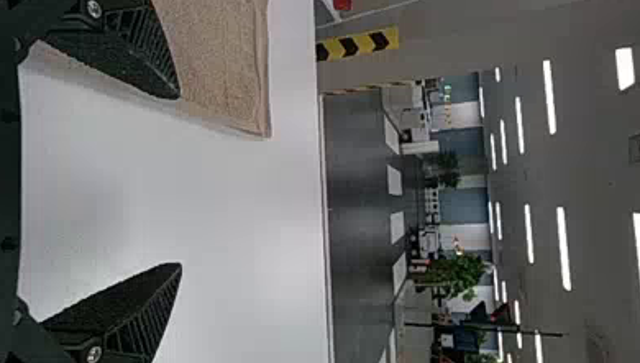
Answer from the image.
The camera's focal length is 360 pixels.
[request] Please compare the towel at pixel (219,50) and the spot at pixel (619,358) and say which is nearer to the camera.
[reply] towel at pixel (219,50)
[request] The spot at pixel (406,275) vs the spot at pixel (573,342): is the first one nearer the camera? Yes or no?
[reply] No.
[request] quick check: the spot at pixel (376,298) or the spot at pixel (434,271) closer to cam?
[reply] spot at pixel (376,298)
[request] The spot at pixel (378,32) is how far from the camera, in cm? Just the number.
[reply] 210
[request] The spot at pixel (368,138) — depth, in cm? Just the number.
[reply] 527
